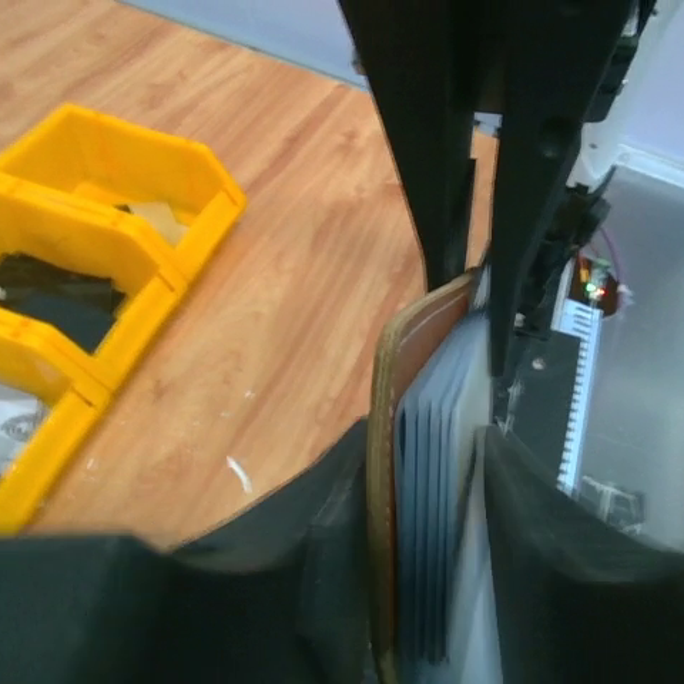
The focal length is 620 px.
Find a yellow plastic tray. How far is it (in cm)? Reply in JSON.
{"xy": [91, 157], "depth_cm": 59.7}
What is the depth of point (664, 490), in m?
0.532
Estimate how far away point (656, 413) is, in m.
0.582
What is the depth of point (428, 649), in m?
0.110
